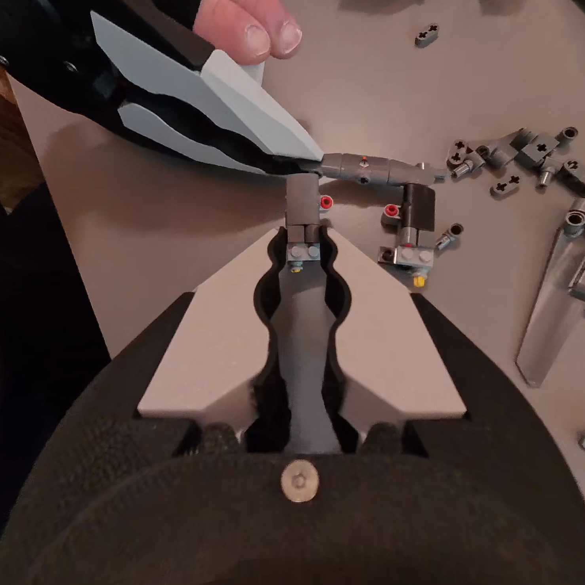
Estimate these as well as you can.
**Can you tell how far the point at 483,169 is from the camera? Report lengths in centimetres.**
The camera is 15.9 centimetres from the point at 483,169.

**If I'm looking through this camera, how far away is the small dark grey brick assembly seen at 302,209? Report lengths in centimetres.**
The camera is 14.2 centimetres from the small dark grey brick assembly seen at 302,209.

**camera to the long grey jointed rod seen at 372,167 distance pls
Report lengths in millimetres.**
Its depth is about 153 millimetres.

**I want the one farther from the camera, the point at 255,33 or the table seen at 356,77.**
The farther one is the table seen at 356,77.

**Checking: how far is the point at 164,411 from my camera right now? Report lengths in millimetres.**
That's 67 millimetres.

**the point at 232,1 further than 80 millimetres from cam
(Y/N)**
Y

